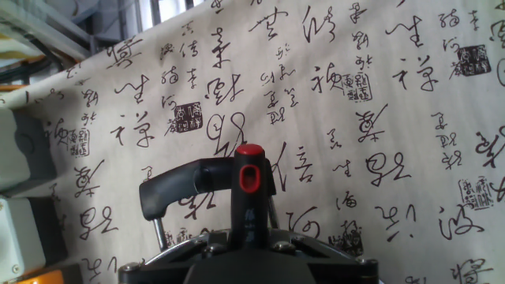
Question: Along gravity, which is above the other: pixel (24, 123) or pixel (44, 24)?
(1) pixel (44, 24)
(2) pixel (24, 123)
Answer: 1

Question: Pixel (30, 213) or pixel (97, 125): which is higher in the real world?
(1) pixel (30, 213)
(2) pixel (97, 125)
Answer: 1

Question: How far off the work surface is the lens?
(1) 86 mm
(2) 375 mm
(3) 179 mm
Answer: 2

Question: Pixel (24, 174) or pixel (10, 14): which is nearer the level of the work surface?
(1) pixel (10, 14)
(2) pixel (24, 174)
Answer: 2

